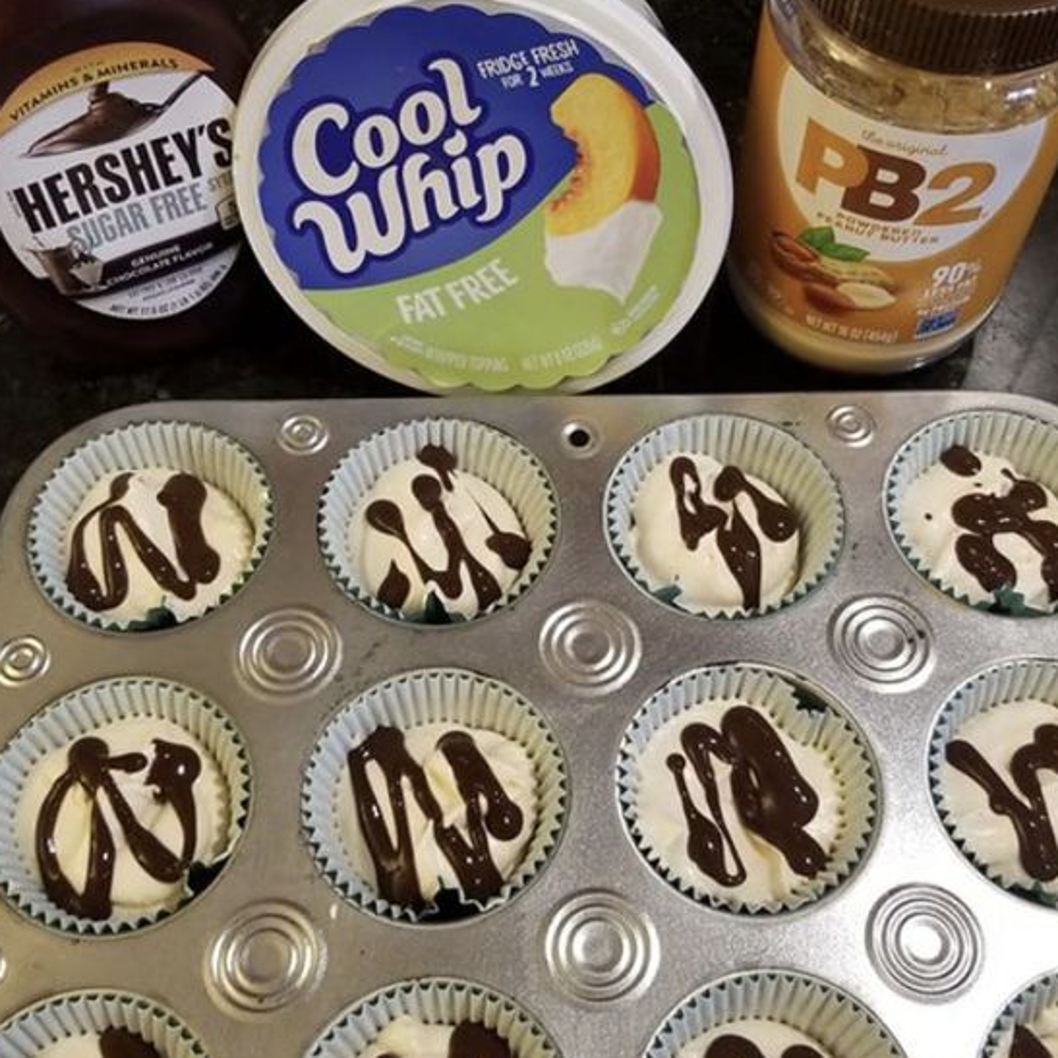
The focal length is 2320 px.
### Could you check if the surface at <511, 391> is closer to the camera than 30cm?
no

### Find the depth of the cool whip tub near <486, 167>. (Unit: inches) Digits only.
22.1

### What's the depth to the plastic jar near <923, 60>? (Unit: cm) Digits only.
50.6

